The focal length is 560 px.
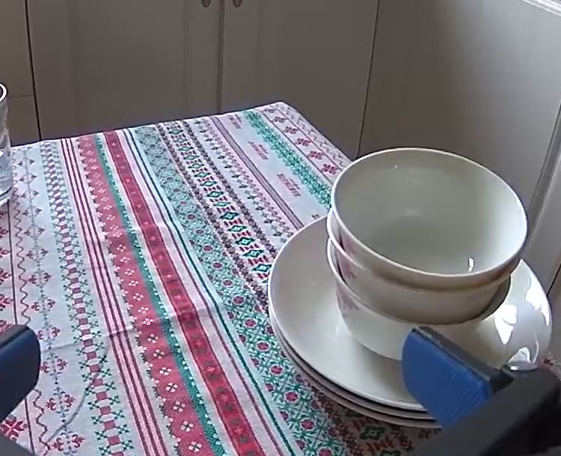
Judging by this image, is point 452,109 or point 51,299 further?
point 452,109

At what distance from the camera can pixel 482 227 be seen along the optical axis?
0.320m

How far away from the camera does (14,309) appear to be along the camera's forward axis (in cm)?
36.2

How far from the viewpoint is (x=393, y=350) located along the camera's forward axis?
29.1 cm

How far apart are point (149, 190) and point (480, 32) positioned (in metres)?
0.737

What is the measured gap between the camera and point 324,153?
22.63 inches

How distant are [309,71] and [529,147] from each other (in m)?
0.533

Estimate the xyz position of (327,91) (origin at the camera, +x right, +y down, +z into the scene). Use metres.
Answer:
(0.111, -0.314, 1.266)

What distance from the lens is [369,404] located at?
0.275 meters

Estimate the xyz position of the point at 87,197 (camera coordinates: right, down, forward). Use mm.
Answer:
(-174, -27, 482)

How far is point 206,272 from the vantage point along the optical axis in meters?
0.414

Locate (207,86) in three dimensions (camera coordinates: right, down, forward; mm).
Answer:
(-151, -297, 1140)

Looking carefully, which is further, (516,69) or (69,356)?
(516,69)

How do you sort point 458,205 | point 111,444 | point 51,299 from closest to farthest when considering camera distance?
point 111,444
point 458,205
point 51,299

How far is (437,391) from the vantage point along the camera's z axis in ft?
0.433

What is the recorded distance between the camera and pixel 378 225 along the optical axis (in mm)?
330

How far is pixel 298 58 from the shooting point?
1.188 meters

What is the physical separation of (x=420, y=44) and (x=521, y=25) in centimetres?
28.9

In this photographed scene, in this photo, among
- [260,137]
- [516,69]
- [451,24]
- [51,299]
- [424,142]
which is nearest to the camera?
[51,299]

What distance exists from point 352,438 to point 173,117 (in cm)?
95.0

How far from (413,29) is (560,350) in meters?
0.710

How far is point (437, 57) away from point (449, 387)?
1.051 m
